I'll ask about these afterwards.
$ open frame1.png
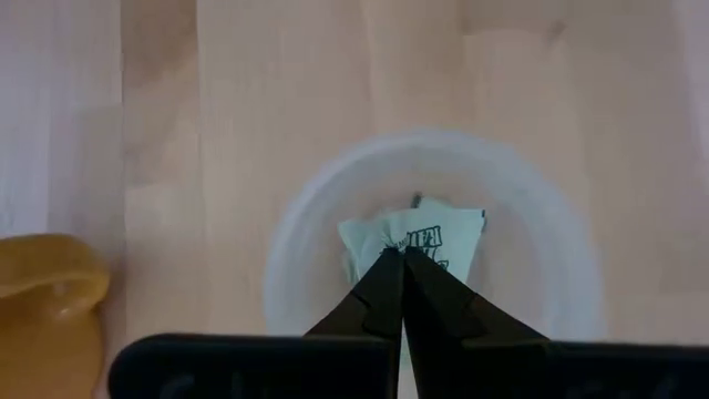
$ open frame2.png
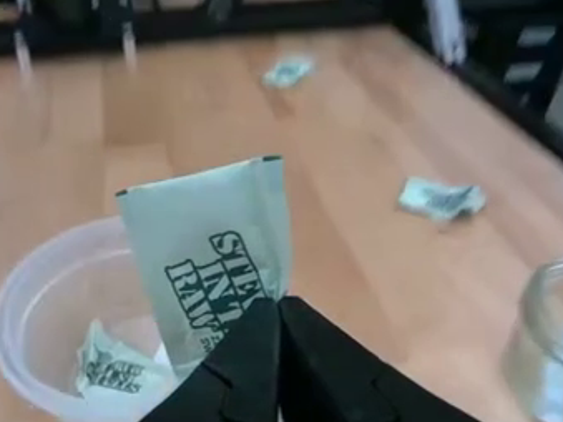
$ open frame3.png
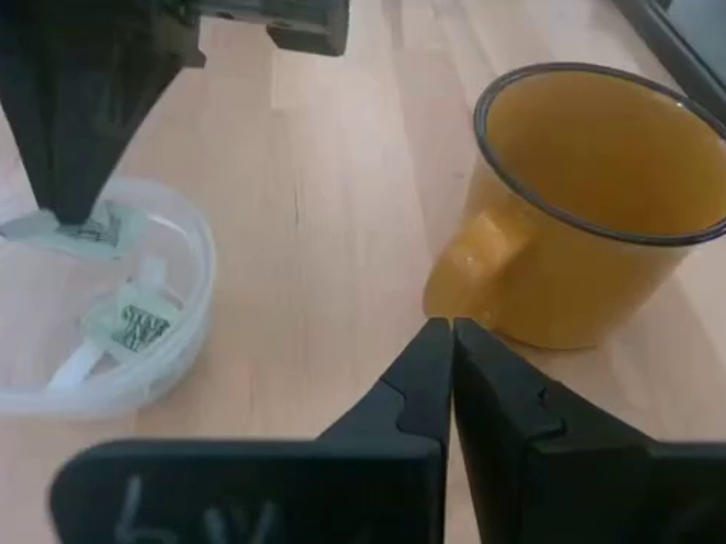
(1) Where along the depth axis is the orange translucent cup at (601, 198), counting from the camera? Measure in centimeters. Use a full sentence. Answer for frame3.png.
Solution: The camera is separated from the orange translucent cup at (601, 198) by 25.4 centimetres.
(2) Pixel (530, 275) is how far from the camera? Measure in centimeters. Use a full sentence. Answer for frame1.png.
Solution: The distance between the lens and pixel (530, 275) is 16.1 centimetres.
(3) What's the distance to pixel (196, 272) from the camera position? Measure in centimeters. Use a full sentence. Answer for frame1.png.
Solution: The camera sees pixel (196, 272) at a depth of 18.3 centimetres.
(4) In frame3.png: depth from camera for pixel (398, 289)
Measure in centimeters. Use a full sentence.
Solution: Along the camera's viewing axis, pixel (398, 289) is 25.7 centimetres out.
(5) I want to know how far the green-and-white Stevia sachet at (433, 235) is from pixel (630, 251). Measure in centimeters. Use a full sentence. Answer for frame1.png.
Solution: The green-and-white Stevia sachet at (433, 235) and pixel (630, 251) sit about 8.8 centimetres from each other.
